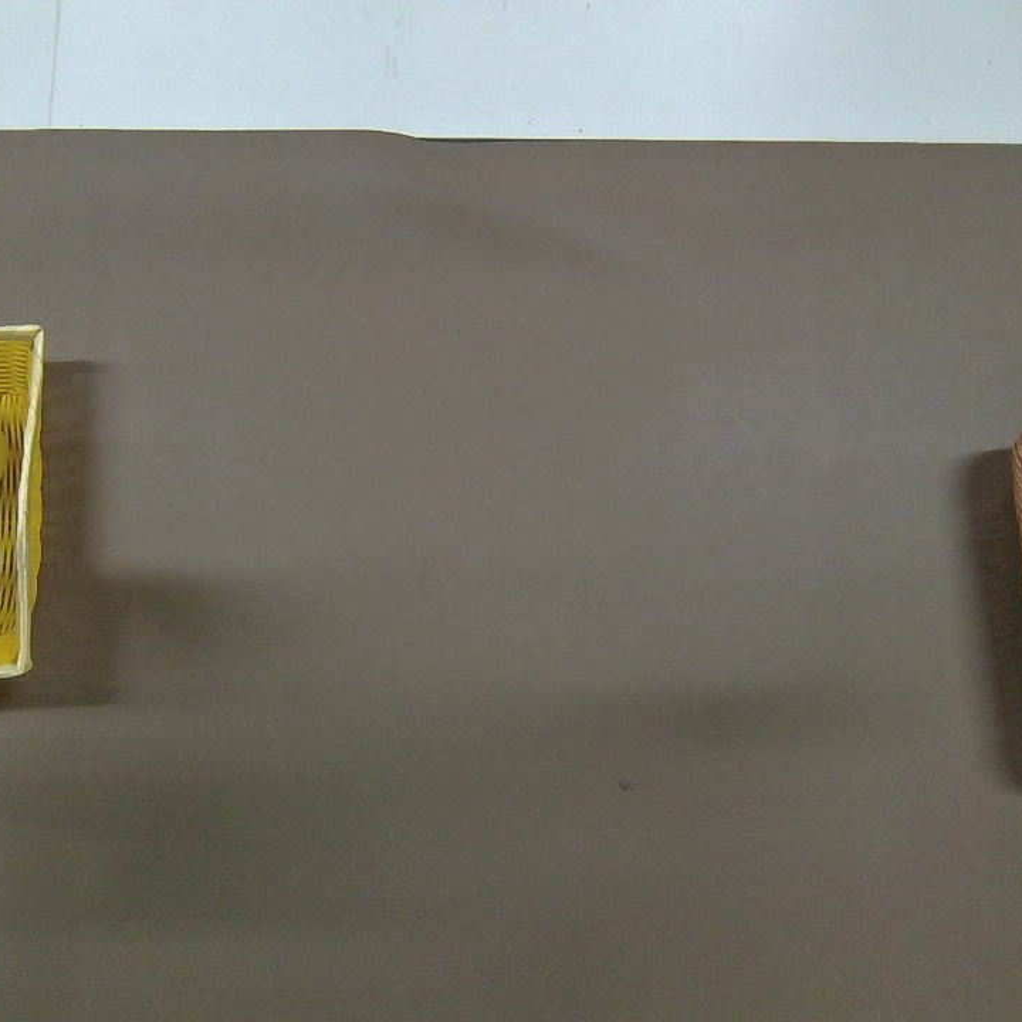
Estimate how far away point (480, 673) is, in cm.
86.2
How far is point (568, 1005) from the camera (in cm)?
82.3
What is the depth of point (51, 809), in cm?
83.4
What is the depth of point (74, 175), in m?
0.925
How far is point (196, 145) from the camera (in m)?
0.928
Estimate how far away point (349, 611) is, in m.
0.866
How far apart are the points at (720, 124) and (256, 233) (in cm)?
45.9
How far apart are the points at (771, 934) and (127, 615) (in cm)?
62.5
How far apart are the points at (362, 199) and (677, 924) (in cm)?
71.4
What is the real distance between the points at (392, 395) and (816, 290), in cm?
41.2
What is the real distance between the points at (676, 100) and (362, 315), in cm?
37.3
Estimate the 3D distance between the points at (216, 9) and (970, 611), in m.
0.907
